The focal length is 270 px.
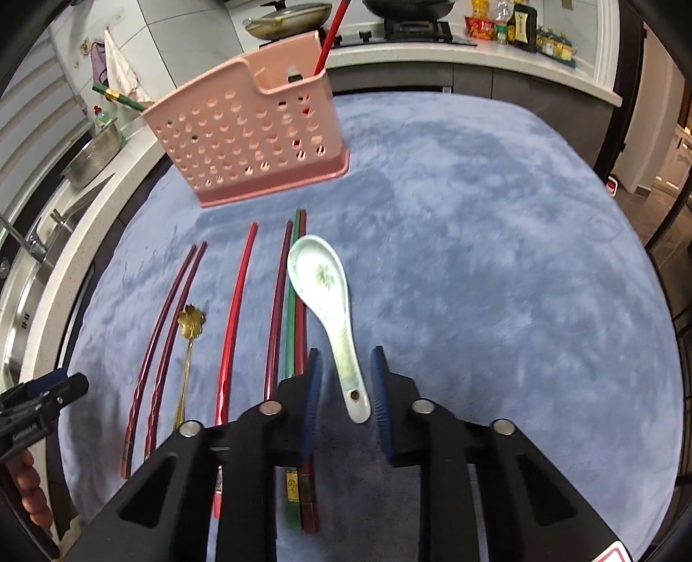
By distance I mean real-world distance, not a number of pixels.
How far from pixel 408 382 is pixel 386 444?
0.094ft

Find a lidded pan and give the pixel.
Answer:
(287, 20)

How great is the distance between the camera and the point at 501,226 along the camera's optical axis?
0.576 feet

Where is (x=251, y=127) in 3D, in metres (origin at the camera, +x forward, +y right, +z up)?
(0.195, -0.085, 0.145)

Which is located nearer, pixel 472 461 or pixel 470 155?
pixel 472 461

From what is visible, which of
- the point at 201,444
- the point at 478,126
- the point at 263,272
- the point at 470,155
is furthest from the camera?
the point at 478,126

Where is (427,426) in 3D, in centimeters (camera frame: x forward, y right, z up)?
(7.1, 2.4, -4.1)

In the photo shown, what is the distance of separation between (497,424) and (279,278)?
0.547 ft

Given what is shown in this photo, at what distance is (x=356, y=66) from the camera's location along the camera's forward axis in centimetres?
53.0

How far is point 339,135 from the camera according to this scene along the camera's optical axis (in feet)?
0.74

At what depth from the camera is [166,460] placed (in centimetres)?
5.2

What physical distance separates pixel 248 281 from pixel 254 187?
0.383 ft

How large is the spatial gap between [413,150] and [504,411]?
24.7 centimetres

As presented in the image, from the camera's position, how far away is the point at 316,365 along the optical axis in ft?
0.37

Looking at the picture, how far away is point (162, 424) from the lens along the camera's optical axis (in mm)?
151

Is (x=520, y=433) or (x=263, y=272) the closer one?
(x=520, y=433)

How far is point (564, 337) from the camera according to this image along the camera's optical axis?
128 mm

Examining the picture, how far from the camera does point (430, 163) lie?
0.746ft

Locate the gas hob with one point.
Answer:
(414, 30)
